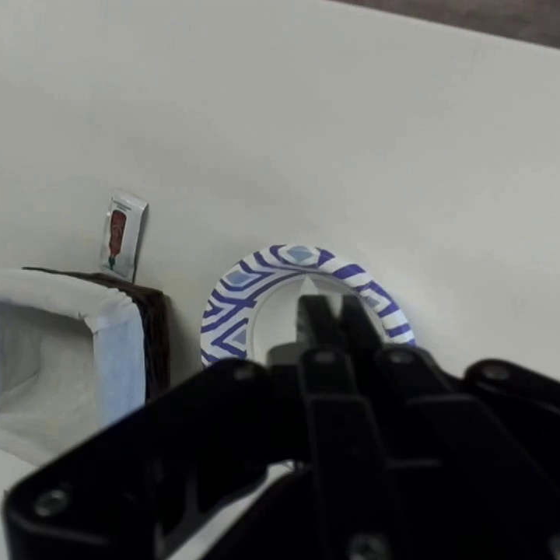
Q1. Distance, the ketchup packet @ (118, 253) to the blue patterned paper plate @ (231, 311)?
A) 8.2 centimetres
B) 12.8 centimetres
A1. B) 12.8 centimetres

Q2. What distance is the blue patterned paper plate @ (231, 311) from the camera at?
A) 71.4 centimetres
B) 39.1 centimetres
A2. B) 39.1 centimetres

